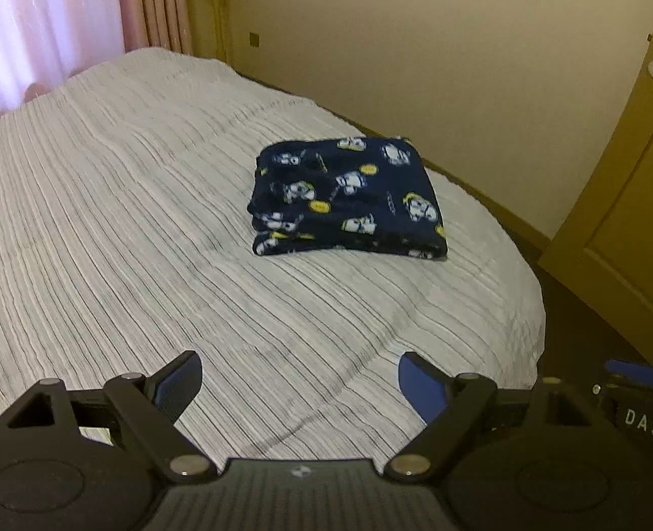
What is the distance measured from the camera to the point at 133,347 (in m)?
0.468

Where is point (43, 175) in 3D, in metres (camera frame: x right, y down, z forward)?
(-0.658, -0.214, 0.684)

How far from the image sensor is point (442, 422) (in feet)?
0.247

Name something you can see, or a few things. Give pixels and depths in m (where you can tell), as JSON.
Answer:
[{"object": "bed", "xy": [55, 226], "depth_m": 0.591}, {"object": "folded navy garment", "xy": [348, 201], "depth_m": 0.605}, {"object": "door", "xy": [652, 195]}]

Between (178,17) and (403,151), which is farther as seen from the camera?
(178,17)

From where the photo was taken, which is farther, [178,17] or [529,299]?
[178,17]

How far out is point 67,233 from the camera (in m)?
0.581

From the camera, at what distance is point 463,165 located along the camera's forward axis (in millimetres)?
1457

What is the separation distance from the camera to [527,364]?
0.523 metres

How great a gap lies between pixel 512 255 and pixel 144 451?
716mm

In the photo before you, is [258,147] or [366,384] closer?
[366,384]

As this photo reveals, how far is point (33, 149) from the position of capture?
746 millimetres

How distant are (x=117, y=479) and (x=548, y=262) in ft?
5.154

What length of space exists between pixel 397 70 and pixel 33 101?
139.3 centimetres

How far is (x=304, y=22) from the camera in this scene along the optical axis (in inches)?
57.79

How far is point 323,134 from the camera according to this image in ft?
2.587

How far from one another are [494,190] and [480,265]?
964 millimetres

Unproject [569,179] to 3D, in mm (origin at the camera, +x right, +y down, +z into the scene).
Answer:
(895, -308, 1151)
